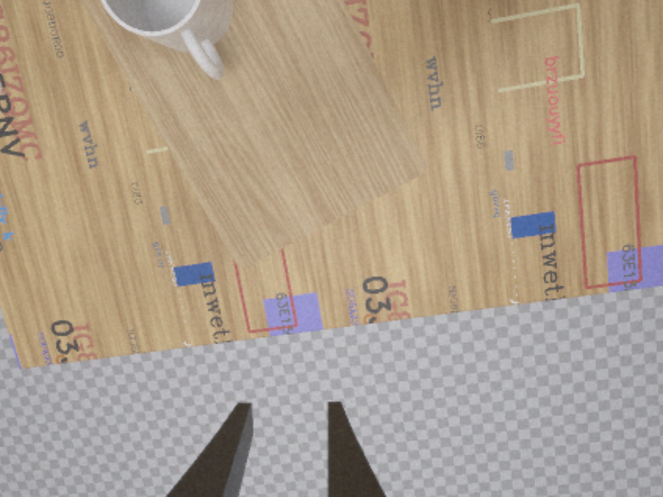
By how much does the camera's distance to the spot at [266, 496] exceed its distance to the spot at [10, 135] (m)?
roughly 0.832 metres
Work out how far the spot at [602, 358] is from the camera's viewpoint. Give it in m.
roughly 1.175 metres
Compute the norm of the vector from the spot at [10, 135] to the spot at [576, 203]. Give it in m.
roughly 0.532 metres
